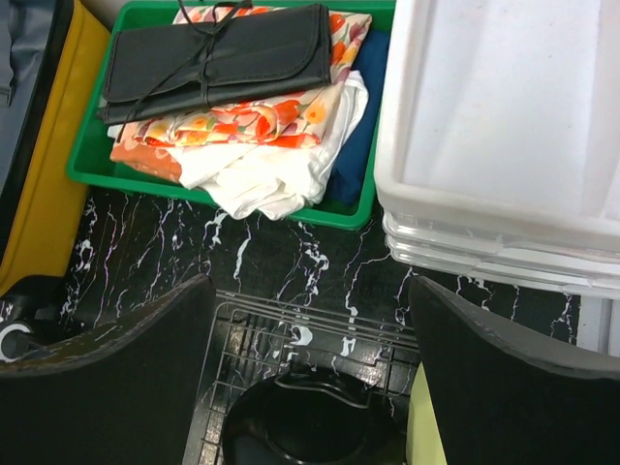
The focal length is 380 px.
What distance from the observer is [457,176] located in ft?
0.592

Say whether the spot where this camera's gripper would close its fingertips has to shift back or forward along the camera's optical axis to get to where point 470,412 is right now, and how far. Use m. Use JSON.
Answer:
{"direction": "back", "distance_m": 0.057}

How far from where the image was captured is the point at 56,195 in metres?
0.448

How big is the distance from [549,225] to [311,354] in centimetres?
28.7

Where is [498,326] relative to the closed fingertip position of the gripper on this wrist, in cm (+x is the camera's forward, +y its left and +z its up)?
(-5.9, -4.6, -0.2)

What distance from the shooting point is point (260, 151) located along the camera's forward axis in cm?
36.9

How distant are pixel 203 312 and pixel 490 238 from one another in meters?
0.157

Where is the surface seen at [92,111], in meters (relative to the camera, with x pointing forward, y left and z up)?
(0.462, 0.272, 0.153)

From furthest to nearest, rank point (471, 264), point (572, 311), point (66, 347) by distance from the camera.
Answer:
point (572, 311) > point (471, 264) > point (66, 347)

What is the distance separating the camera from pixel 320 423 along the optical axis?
306mm

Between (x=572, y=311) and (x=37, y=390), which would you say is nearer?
(x=37, y=390)

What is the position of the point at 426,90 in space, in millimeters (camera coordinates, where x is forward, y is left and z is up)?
(198, -59, 77)

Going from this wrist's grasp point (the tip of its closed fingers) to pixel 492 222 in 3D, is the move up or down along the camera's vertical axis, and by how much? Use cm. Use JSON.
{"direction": "up", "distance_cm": 2.6}

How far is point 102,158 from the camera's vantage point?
483mm

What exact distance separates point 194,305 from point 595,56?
8.60 inches

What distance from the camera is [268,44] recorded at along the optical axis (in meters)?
0.361

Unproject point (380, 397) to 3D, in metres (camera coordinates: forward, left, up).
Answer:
(0.368, -0.065, -0.157)

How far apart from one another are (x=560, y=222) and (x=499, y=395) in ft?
0.383

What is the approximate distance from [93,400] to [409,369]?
347mm

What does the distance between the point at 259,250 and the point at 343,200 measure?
0.118 metres

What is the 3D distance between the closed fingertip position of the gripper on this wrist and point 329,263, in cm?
26.7

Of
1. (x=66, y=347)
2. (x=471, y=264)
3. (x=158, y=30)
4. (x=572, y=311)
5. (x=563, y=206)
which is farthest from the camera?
(x=158, y=30)

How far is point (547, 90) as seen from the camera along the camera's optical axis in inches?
7.26

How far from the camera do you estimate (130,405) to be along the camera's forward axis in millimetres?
83

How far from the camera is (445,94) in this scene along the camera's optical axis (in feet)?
0.641

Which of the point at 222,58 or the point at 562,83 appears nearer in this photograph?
the point at 562,83

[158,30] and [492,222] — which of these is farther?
[158,30]
